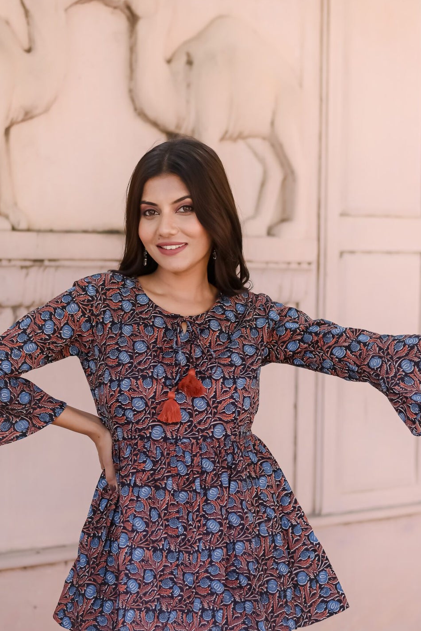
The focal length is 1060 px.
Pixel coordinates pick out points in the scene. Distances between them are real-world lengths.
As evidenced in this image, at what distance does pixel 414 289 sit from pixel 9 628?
5.94ft

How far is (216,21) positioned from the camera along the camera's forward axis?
3.35m

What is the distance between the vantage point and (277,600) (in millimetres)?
2280

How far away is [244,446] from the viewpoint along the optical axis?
2.34 meters

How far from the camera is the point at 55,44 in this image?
3064mm

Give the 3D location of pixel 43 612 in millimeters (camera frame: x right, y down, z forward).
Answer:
(-496, 879, 3144)

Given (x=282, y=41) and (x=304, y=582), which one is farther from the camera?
(x=282, y=41)

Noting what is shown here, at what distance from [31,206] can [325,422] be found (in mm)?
1255

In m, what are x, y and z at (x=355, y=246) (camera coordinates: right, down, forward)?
(0.50, -0.24, 3.66)

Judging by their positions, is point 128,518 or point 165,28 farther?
point 165,28

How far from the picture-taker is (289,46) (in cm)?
350

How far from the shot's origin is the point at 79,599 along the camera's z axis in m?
2.27

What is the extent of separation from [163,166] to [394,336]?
640 millimetres

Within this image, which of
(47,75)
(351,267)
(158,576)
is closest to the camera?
(158,576)

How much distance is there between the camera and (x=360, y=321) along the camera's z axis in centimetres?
369

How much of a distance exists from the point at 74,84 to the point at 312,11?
2.99ft

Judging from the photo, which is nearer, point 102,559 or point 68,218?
point 102,559

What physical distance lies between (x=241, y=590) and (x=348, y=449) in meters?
1.52

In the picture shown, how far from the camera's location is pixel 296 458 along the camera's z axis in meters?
3.56

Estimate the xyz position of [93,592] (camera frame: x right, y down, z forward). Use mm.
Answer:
(-249, 589, 2253)

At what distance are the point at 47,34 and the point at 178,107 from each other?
455 millimetres

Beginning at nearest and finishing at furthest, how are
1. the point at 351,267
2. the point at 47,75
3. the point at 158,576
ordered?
the point at 158,576
the point at 47,75
the point at 351,267

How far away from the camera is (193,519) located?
2223 millimetres
